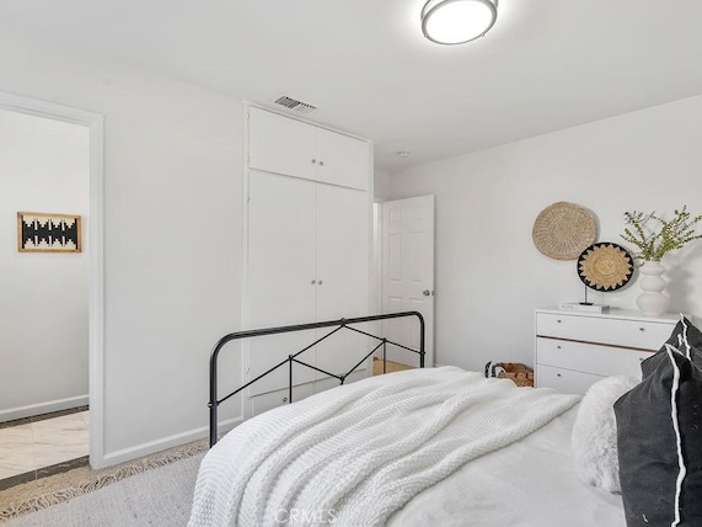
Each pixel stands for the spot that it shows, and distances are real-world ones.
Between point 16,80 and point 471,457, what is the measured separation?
2.76m

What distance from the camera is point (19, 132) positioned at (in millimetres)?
2909

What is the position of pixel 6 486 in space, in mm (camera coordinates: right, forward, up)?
(-1828, 2012, -1185)

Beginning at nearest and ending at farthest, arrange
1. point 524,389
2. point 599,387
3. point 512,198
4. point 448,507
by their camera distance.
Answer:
point 448,507, point 599,387, point 524,389, point 512,198

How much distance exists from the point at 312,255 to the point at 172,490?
184 cm

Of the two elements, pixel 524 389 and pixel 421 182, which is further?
pixel 421 182

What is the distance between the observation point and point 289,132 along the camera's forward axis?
3028 mm

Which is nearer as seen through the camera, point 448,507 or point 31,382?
point 448,507

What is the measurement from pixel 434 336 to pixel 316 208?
6.82 ft

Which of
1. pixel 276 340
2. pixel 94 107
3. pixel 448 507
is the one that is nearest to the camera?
pixel 448 507

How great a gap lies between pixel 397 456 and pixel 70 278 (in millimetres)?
3253

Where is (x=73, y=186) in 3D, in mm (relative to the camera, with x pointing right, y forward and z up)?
(-2326, 3172, 642)

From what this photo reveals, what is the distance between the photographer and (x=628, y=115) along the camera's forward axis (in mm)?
2965

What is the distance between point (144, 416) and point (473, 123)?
3.28 meters

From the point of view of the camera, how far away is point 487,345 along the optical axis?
3.82 m

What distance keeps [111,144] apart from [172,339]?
1.24 metres

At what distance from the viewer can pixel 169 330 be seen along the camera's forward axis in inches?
95.8

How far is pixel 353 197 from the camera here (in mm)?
3498

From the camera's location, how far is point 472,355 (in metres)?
3.94

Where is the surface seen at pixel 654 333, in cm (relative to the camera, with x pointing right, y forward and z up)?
(203, 252, -47)

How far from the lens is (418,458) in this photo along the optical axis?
3.54 ft

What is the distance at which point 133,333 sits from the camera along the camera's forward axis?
2299mm

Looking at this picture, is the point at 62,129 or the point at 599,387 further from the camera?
the point at 62,129
